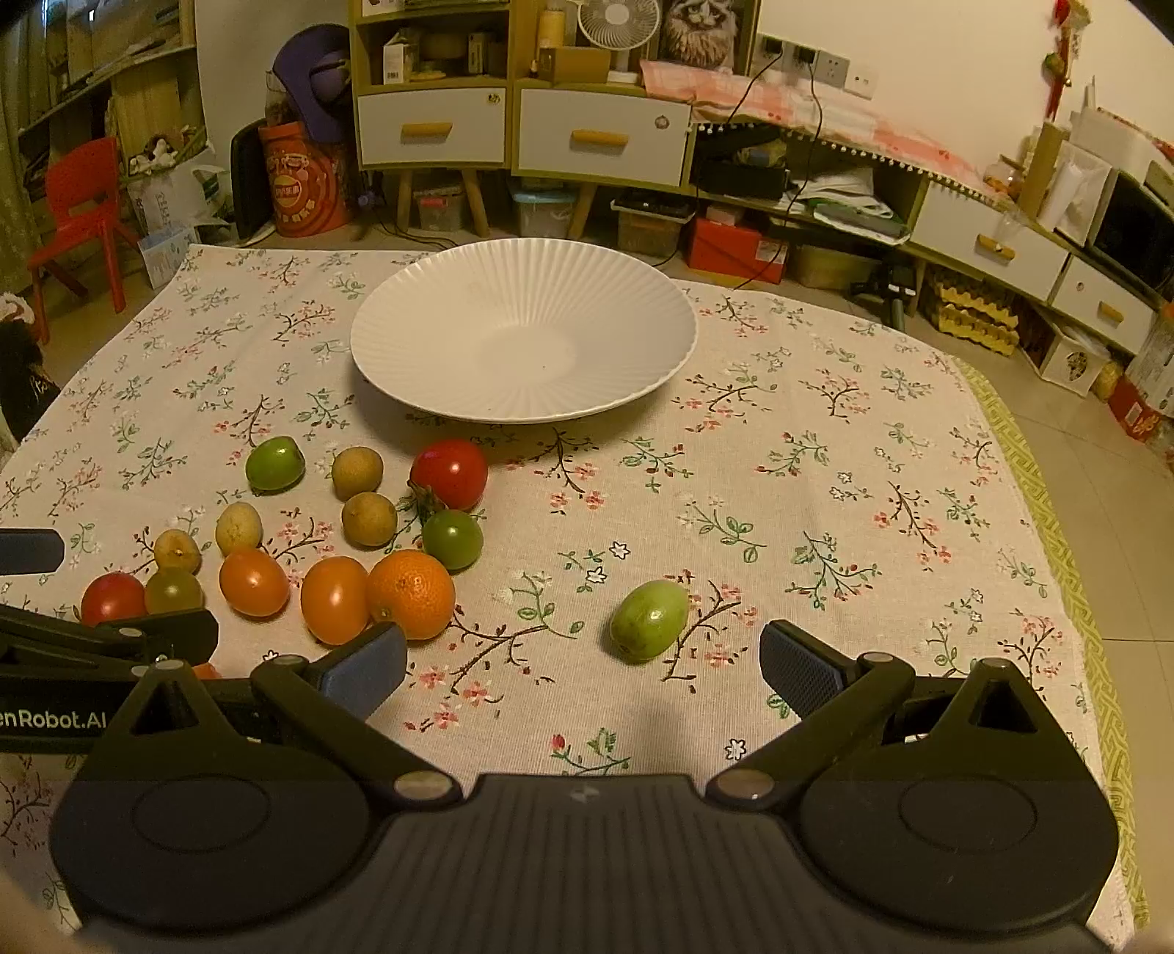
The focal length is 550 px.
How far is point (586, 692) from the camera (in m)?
0.209
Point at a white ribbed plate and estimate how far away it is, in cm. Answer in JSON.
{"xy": [507, 329], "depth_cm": 36.3}
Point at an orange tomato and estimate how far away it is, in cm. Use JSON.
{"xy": [332, 588], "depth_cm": 20.9}
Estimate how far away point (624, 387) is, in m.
0.287
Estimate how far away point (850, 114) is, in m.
0.878
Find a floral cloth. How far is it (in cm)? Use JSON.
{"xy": [817, 475], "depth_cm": 29.1}
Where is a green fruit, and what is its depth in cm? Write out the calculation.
Pixel: (650, 617)
Edges: (619, 650), (682, 587)
Size in pixels = sqrt((682 - 619)**2 + (650 - 587)**2) = 89 px
Actual size ~ 3.6 cm
Distance = focal length * actual size / size in pixels = 550 * 3.6 / 89 = 22.2 cm
